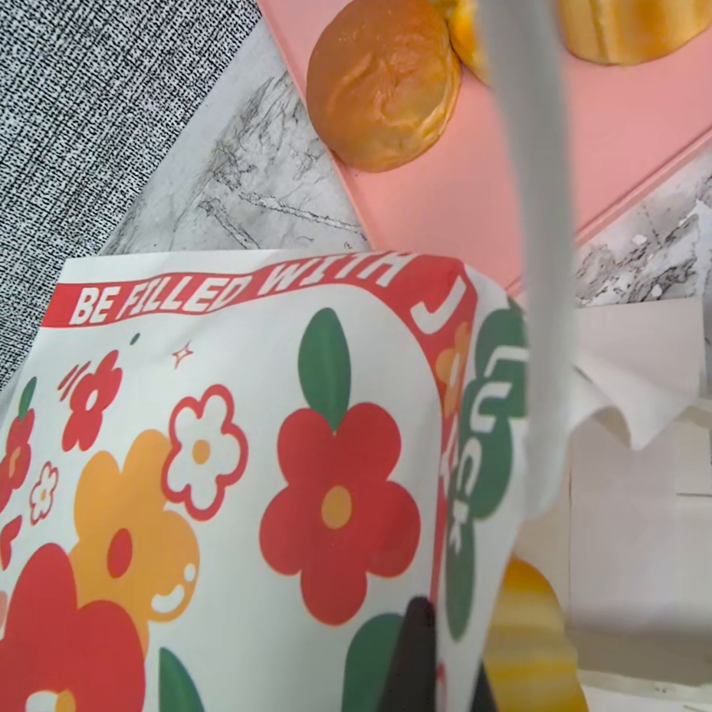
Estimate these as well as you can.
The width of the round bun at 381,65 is 86 millimeters.
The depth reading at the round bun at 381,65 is 263 millimeters.
